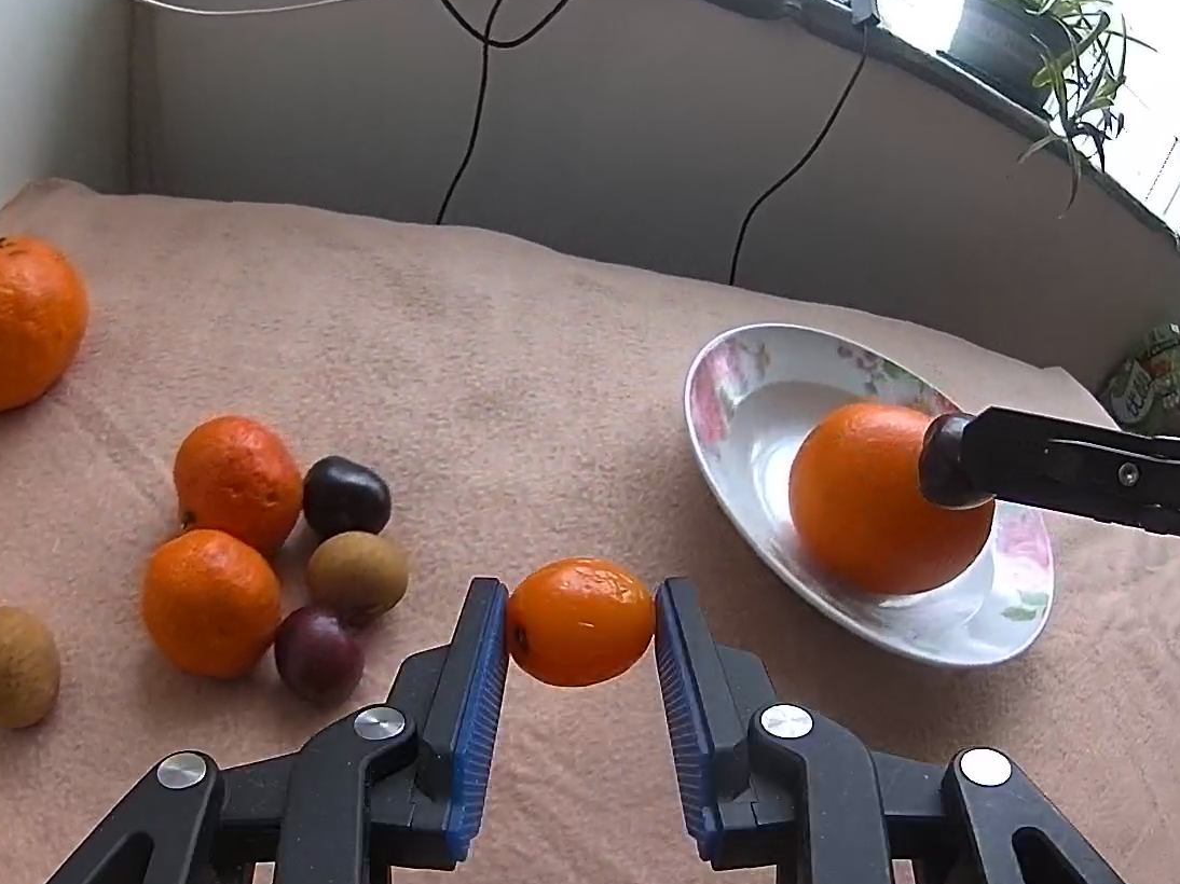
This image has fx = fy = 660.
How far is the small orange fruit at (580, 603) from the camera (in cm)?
11.8
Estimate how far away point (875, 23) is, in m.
0.39
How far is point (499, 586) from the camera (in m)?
0.12
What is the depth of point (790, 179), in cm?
48.3
